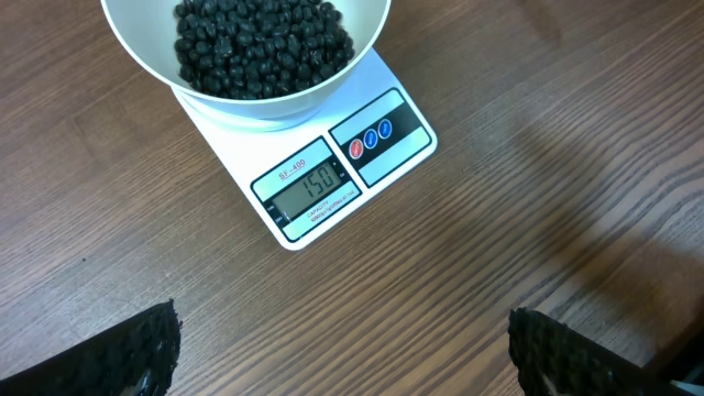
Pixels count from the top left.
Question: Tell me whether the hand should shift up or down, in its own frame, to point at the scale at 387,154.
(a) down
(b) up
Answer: (a)

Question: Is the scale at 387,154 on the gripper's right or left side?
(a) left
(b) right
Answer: (b)

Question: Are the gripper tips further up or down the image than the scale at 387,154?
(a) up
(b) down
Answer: (b)

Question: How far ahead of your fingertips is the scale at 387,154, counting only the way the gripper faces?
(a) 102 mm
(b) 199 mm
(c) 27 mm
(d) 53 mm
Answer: (b)

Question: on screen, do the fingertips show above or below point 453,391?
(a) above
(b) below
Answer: (a)

